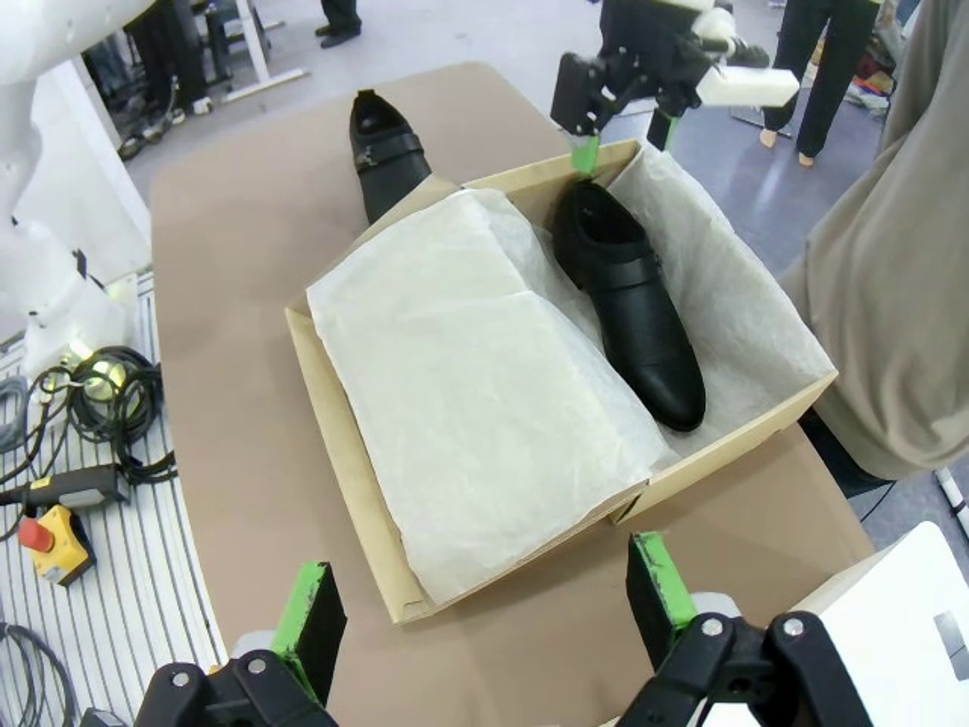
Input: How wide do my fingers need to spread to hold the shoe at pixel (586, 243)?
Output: ~6.4cm
